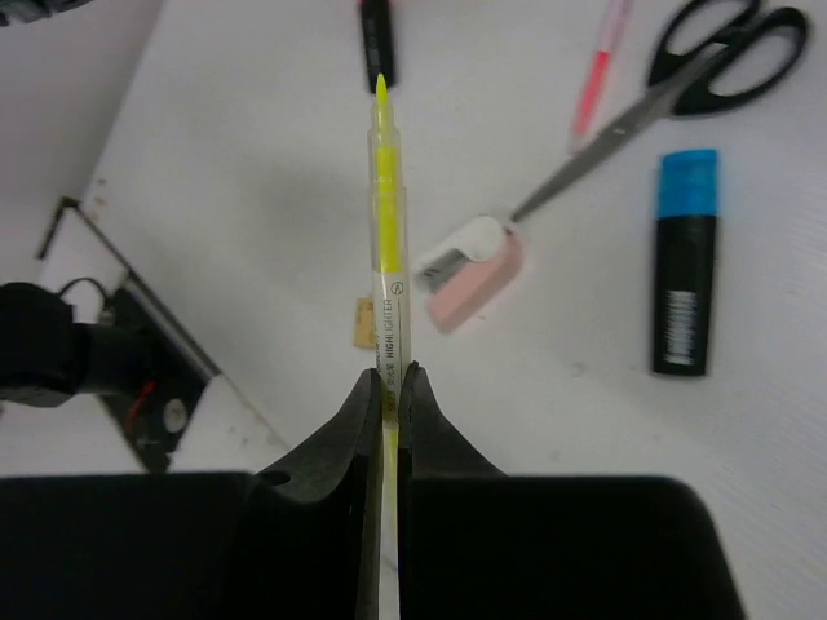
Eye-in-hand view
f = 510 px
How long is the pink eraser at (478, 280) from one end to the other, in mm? ~64 millimetres.
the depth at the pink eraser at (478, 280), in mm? ~275 millimetres.
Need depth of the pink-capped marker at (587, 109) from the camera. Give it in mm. ~278 millimetres.
